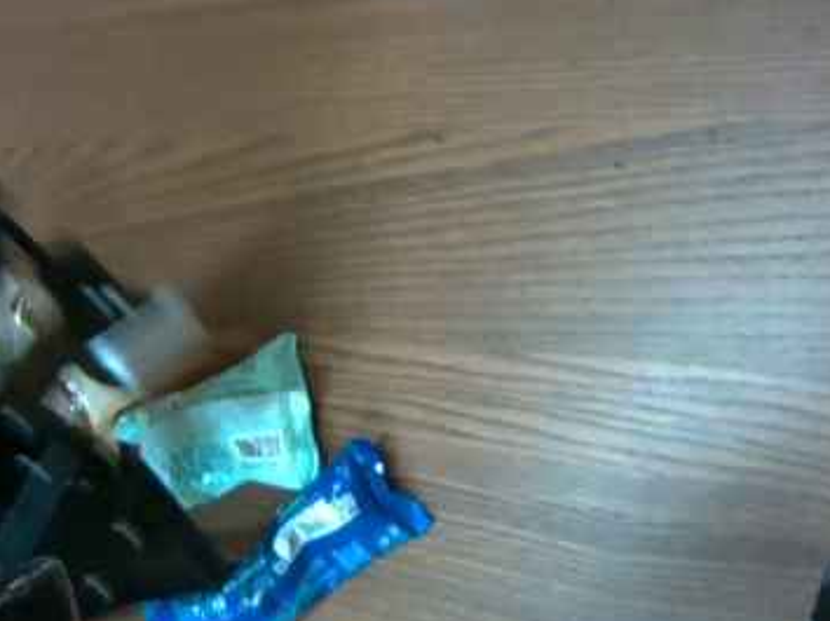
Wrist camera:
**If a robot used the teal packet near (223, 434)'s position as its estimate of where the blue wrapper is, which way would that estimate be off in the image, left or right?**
left

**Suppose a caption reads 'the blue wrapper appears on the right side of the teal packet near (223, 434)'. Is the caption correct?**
yes

